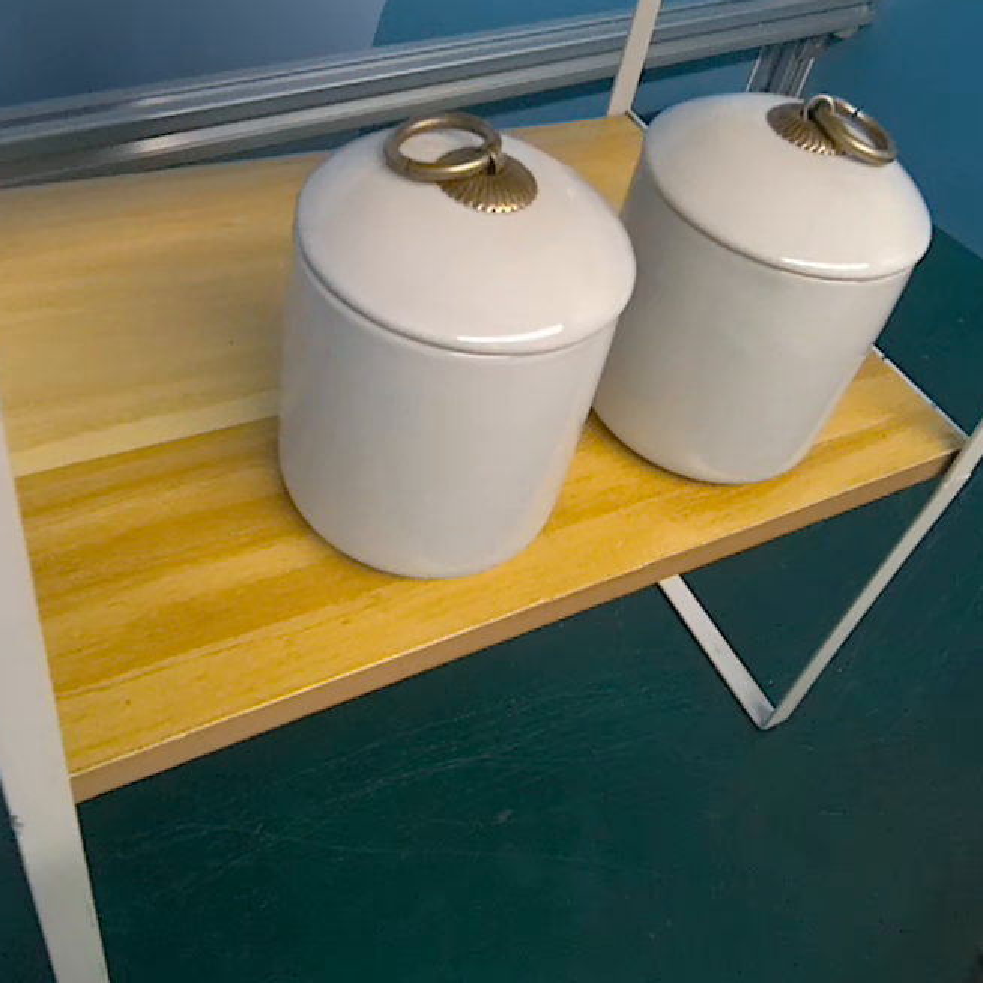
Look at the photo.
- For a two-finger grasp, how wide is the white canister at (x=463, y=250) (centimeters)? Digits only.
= 6.7
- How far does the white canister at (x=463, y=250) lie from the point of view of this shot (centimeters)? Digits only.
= 19.7
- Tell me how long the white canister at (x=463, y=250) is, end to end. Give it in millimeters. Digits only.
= 94
